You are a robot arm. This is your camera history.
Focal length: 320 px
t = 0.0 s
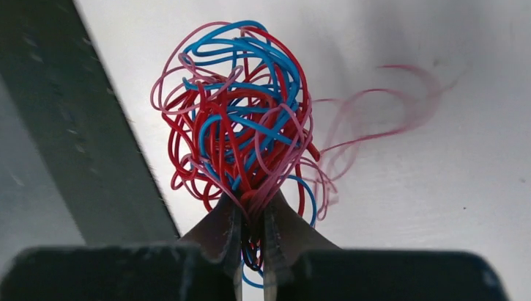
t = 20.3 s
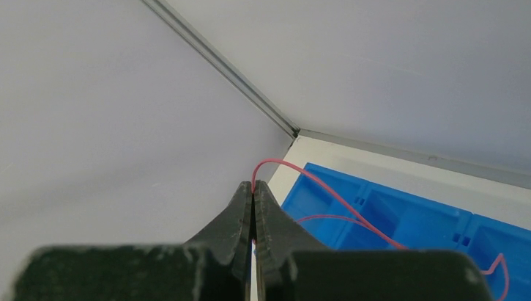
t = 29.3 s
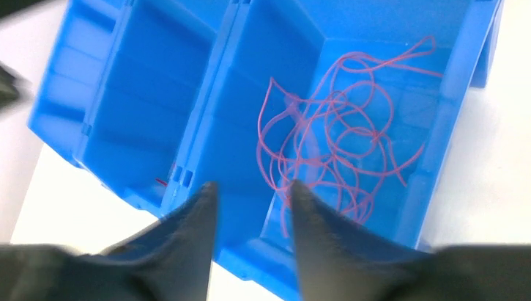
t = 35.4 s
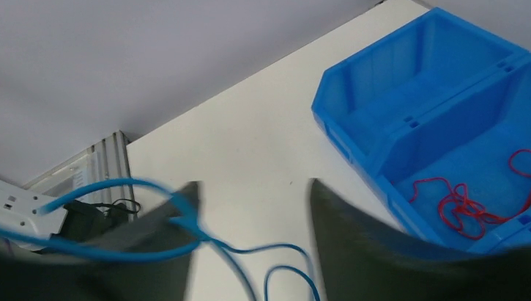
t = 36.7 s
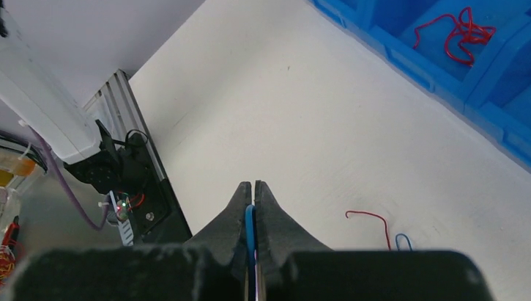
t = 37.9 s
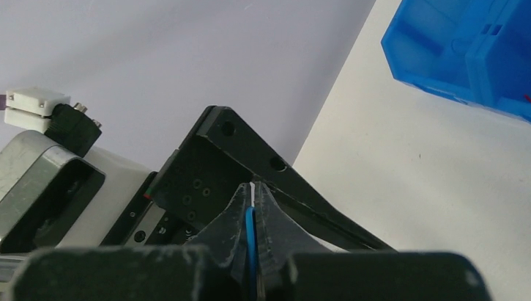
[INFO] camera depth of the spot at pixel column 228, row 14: 63.9 cm
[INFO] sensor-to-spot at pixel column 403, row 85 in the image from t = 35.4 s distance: 55.5 cm
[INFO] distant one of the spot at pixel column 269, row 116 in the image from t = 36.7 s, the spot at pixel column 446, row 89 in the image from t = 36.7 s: the spot at pixel column 269, row 116 in the image from t = 36.7 s
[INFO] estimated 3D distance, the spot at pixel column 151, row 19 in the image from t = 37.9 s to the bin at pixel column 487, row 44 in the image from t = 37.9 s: 54.0 cm
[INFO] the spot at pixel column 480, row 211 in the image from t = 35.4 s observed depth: 40.1 cm
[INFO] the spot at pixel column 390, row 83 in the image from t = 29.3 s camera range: 26.3 cm
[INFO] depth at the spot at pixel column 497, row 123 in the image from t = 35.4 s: 45.9 cm
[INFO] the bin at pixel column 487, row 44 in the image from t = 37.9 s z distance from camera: 32.8 cm
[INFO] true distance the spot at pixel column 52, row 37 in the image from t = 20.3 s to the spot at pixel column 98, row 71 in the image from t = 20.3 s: 9.6 cm
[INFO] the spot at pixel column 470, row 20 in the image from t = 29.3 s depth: 14.3 cm
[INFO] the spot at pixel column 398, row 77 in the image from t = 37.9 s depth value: 48.9 cm
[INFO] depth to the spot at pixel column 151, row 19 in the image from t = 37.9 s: 59.5 cm
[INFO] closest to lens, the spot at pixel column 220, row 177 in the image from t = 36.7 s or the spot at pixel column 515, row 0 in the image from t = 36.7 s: the spot at pixel column 515, row 0 in the image from t = 36.7 s
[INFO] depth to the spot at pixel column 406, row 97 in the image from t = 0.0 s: 18.9 cm
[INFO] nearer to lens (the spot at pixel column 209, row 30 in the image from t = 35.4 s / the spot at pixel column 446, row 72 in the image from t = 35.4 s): the spot at pixel column 446, row 72 in the image from t = 35.4 s
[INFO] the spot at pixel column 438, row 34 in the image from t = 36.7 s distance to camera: 39.1 cm
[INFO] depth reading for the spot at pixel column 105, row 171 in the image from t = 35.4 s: 66.6 cm
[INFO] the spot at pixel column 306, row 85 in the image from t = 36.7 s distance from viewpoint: 46.4 cm
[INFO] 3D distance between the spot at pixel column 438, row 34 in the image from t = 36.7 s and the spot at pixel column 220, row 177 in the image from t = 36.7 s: 35.0 cm
